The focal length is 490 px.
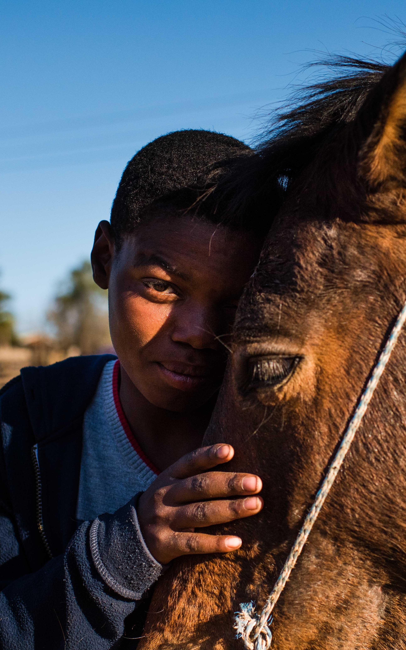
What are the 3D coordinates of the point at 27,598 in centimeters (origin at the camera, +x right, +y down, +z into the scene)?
(-59, 93, 167)

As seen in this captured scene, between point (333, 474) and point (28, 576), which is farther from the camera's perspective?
point (28, 576)

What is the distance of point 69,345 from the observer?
103ft

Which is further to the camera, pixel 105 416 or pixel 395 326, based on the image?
pixel 105 416

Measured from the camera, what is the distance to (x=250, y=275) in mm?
1838

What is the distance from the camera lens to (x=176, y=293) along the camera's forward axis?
185 cm

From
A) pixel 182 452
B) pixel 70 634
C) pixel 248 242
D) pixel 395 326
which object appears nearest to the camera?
pixel 395 326

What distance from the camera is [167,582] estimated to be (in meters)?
1.49

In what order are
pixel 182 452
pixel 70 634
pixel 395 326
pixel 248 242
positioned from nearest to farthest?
pixel 395 326
pixel 70 634
pixel 248 242
pixel 182 452

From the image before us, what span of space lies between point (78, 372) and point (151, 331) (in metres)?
0.85

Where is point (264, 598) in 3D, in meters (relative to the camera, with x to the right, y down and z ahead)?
(0.17, 0.74, 1.34)

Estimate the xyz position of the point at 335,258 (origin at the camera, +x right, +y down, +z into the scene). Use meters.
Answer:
(0.35, -0.18, 1.30)

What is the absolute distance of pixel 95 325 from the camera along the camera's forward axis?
3441 centimetres

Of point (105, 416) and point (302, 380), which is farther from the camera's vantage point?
point (105, 416)

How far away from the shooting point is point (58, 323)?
35.8 metres

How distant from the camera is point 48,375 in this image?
2.47m

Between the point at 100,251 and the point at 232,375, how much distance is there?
48.6 inches

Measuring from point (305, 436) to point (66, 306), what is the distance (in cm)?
3797

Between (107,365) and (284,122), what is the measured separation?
1.56 metres

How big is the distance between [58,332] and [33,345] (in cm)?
571

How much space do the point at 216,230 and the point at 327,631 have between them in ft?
4.27

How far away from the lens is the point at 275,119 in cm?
173

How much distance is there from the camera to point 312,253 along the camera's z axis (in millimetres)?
1328
